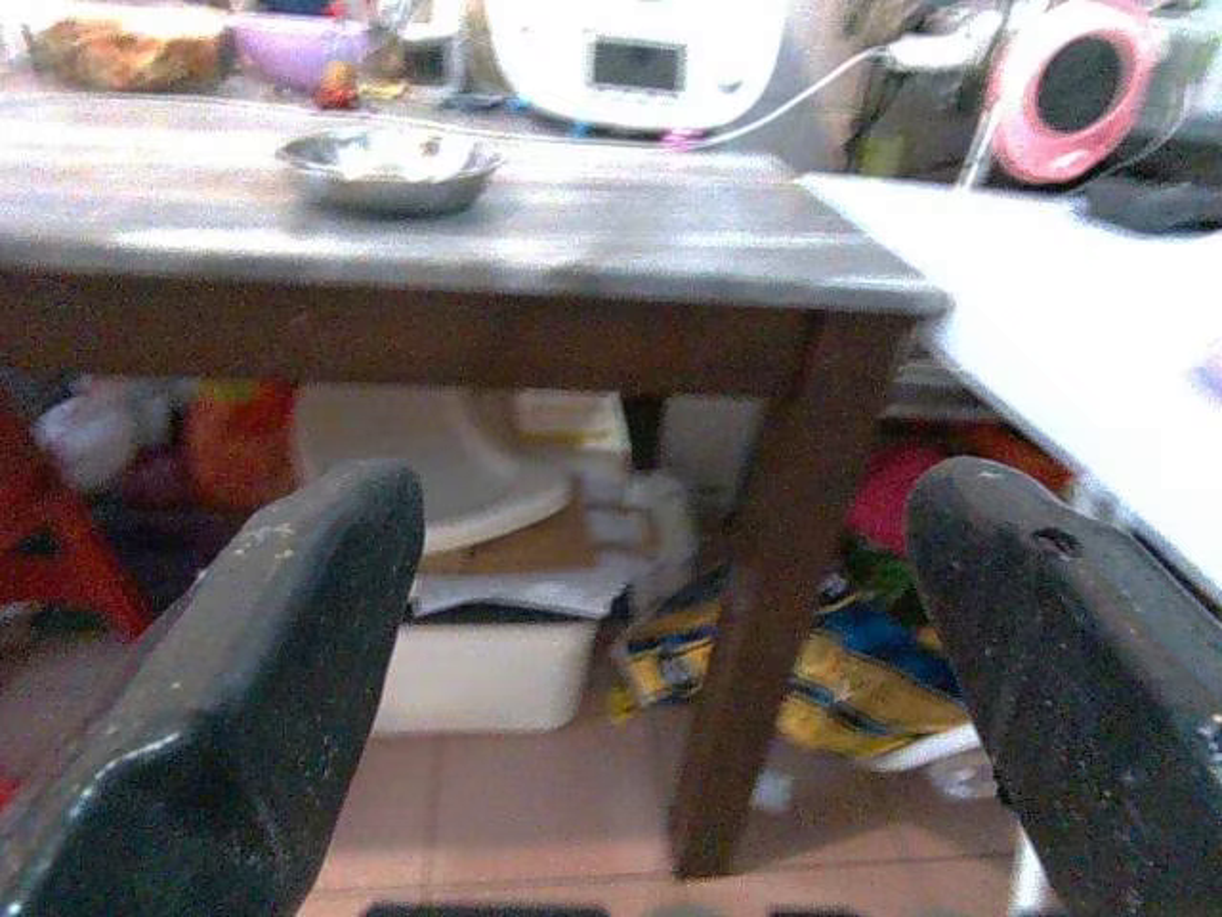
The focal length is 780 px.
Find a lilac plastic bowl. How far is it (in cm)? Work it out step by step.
Location: (291, 48)
Edge pixels: (237, 48), (359, 57)
Size in pixels = sqrt((359 - 237)**2 + (57 - 48)**2) = 122 px
Physical size ~ 11.8 cm
Depth = focal length * physical size / size in pixels = 780 * 11.8 / 122 = 75.4 cm
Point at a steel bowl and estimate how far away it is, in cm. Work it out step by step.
Location: (447, 180)
Edge pixels: (293, 171), (491, 171)
Size in pixels = 491 - 293 = 198 px
Physical size ~ 11.5 cm
Depth = focal length * physical size / size in pixels = 780 * 11.5 / 198 = 45.3 cm
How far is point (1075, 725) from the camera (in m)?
0.07
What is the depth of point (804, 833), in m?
0.92
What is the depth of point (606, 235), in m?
0.47
